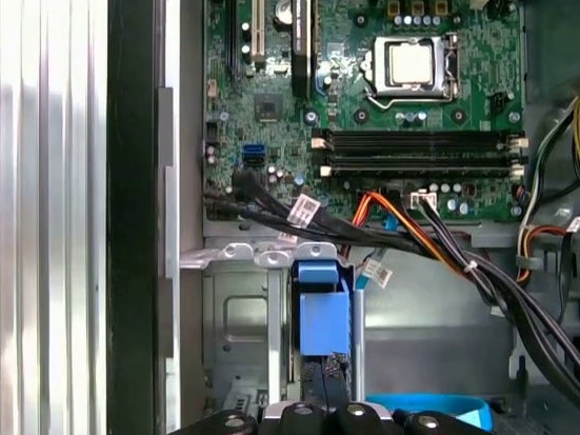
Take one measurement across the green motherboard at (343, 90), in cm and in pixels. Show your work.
Real size ≈ 24.4 cm
Edge pixels: (205, 90), (521, 90)
Size in the image = 521 - 205 = 316 px
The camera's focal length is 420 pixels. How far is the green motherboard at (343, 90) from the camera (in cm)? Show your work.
Distance = focal length × real size / size in the image = 420 × 24.4 / 316 = 32.4 cm
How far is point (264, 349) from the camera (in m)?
0.329
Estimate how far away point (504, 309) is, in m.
0.253
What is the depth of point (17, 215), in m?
0.333
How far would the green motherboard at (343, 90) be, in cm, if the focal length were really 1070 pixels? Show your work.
Distance = focal length × real size / size in the image = 1070 × 24.4 / 316 = 82.6 cm
